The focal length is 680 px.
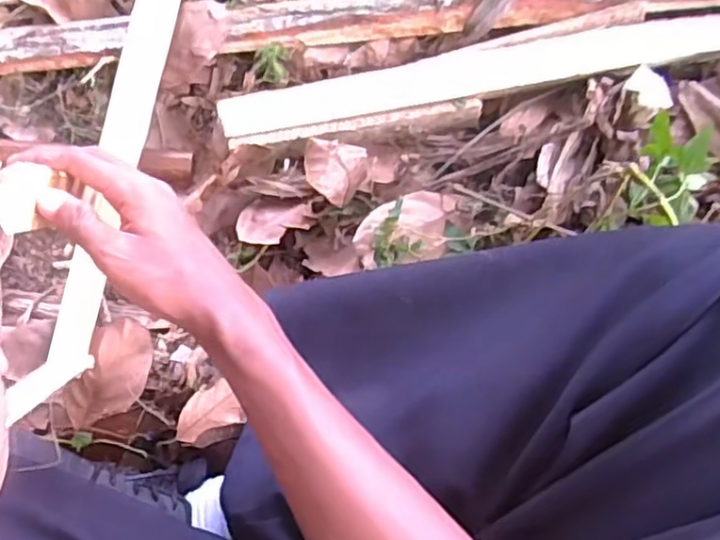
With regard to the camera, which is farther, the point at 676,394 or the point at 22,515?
the point at 22,515

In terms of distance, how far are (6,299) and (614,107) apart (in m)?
0.518

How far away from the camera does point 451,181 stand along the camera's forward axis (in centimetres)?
55.6

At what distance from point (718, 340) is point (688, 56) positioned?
0.333 m

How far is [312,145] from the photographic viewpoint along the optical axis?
551mm

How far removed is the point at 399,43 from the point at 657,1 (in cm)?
20.7

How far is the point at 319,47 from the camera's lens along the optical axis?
583 millimetres

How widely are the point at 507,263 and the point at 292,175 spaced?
7.93 inches

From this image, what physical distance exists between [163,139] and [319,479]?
373 mm

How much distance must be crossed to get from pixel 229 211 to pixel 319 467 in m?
0.296

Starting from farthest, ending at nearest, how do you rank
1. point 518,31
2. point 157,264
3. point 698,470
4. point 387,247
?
point 518,31
point 387,247
point 157,264
point 698,470

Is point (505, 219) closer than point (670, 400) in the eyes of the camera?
No

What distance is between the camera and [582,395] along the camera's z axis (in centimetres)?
34.9

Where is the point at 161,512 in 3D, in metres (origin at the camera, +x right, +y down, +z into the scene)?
(-0.146, 0.178, 0.480)

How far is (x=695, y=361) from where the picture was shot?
0.328 m

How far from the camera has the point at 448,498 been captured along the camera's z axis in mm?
392

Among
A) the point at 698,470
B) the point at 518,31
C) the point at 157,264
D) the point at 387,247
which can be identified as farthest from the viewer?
the point at 518,31

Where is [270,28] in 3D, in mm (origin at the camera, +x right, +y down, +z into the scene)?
(-77, -205, 579)

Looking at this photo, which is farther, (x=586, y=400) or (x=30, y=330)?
(x=30, y=330)

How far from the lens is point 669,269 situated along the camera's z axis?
0.352 m

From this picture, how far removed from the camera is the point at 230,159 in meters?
0.556

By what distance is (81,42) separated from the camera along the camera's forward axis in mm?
568

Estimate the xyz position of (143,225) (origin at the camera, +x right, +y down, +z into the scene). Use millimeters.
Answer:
(-119, -24, 361)
